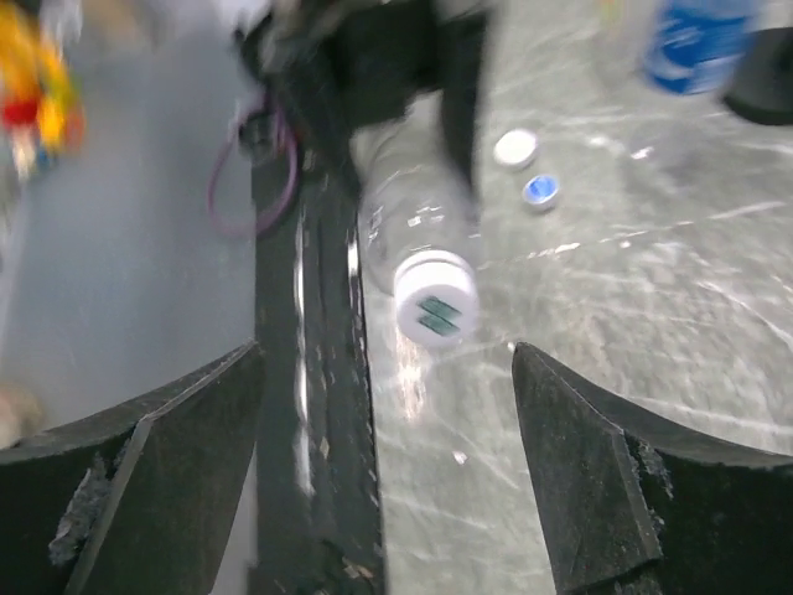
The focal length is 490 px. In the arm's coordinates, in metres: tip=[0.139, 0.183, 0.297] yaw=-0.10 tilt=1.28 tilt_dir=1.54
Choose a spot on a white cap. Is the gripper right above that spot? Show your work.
White cap: at (436, 298)
Going straight down, the gripper lands at: (483, 448)
Error right in the picture ≈ 0.012 m, after correcting for the viewing angle (in raw pixels, the point is left of the landing spot)
Error up in the picture ≈ 0.025 m
Picture right, in the arm's axes = (cos(yaw), sin(yaw)) = (cos(-0.10), sin(-0.10)) = (0.995, -0.100)
Picture up, in the arm's axes = (-sin(yaw), cos(yaw)) = (0.100, 0.995)
Move = error right × picture right + error up × picture up = 0.012 × (0.995, -0.100) + 0.025 × (0.100, 0.995) = (0.014, 0.024) m
New position = tip + move = (0.139, 0.183) + (0.014, 0.024) = (0.153, 0.207) m
Length of the move = √(0.014² + 0.024²) = 0.028 m
Lined up (within 0.02 m)? 0.028 ≥ 0.02, so no
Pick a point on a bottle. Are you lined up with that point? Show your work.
Bottle: at (419, 223)
Going straight down, the gripper lands at: (483, 448)
Error right in the picture ≈ 0.004 m
Error up in the picture ≈ 0.063 m
Picture right, in the arm's axes = (cos(yaw), sin(yaw)) = (cos(-0.10), sin(-0.10)) = (0.995, -0.100)
Picture up, in the arm's axes = (-sin(yaw), cos(yaw)) = (0.100, 0.995)
Move = error right × picture right + error up × picture up = 0.004 × (0.995, -0.100) + 0.063 × (0.100, 0.995) = (0.010, 0.062) m
New position = tip + move = (0.139, 0.183) + (0.010, 0.062) = (0.149, 0.245) m
Length of the move = √(0.010² + 0.062²) = 0.063 m
Lined up (within 0.02 m)? 0.063 ≥ 0.02, so no
